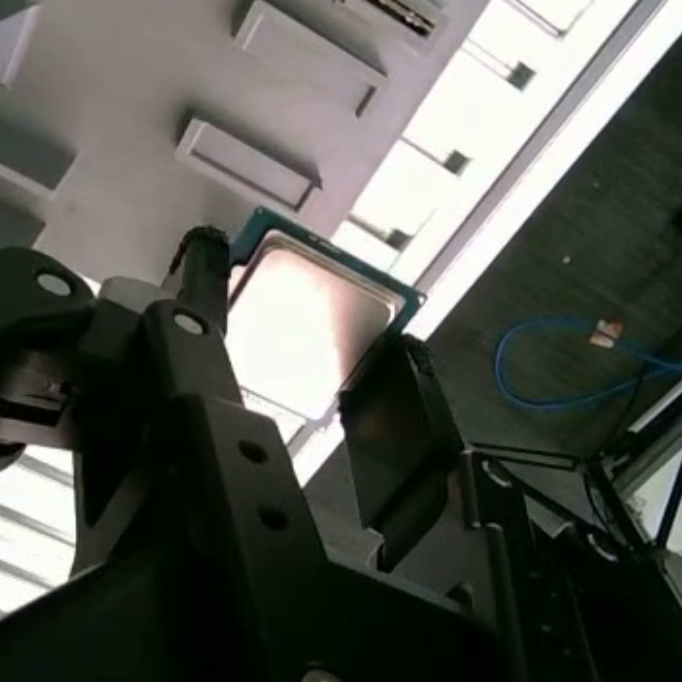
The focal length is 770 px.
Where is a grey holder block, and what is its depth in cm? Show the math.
Position in the image: (210, 150)
Endpoints: (182, 135), (304, 203)
Size in the image = sqrt((304 - 182)^2 + (203 - 135)^2) = 140 px
True size ≈ 5.5 cm
Depth = focal length * true size / size in the image = 770 * 5.5 / 140 = 30.2 cm
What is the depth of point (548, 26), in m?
0.286
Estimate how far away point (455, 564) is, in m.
0.104
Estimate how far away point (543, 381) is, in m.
1.377
